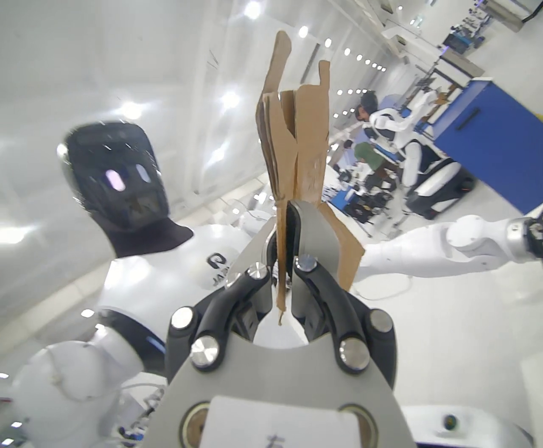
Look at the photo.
The estimated depth of pixel (x=412, y=160) from the camera is 2.5 m.
The depth of the carton at (x=296, y=140) is 0.1 m.
Comparing pixel (x=141, y=28) and pixel (x=143, y=276), the more distant object is pixel (x=141, y=28).
Comparing pixel (x=106, y=34) and pixel (x=280, y=190), the more distant object is pixel (x=106, y=34).
The estimated distance from pixel (x=143, y=276) to the carton at (x=296, y=140) is 0.4 m.
The camera sees pixel (x=140, y=15) at a depth of 2.9 m.
